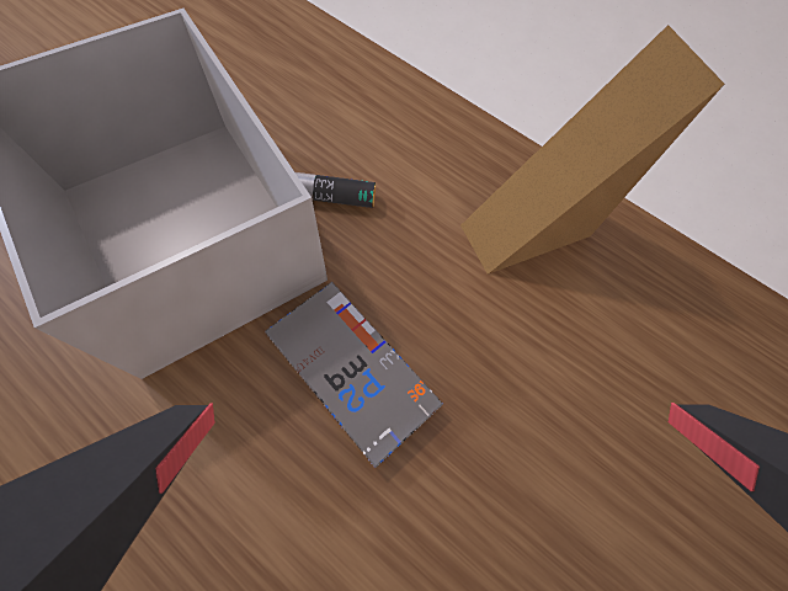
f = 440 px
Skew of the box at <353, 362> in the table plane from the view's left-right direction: 48°
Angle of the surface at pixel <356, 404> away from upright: 90°
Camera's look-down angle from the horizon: 66°
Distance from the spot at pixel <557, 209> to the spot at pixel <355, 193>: 134 millimeters
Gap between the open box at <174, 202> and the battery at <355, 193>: 5 millimeters
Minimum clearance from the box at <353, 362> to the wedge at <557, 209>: 89 millimeters
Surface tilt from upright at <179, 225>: 90°
